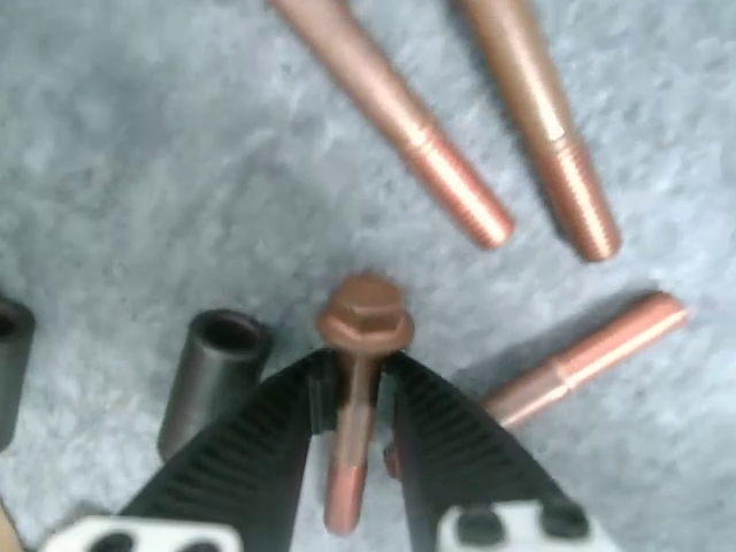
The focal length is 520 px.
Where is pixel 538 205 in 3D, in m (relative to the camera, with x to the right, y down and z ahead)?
(0.037, -0.015, 0.111)

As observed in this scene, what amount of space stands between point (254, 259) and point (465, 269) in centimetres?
4.7

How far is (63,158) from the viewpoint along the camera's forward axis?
0.105 m

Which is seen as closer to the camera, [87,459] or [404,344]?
[404,344]

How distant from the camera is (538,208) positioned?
11.1cm

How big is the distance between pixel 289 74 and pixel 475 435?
0.075m

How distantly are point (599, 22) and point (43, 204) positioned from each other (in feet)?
0.380

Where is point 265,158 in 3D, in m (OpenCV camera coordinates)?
(-0.021, -0.024, 0.105)

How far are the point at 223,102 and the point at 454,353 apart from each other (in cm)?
7.6

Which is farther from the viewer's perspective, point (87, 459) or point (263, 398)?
point (87, 459)

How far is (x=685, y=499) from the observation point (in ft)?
0.483

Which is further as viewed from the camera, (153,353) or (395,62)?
(153,353)

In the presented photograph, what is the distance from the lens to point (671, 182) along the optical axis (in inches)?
4.29

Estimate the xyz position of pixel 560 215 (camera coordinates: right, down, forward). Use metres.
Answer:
(0.040, -0.013, 0.108)

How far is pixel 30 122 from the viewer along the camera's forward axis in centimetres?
10.2

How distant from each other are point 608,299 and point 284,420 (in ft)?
0.255

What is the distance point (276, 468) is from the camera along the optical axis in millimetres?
90

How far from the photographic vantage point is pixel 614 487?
0.144 m

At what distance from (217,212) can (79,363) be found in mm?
53

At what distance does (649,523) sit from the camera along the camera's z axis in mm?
151

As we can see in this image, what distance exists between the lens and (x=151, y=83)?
3.91 inches
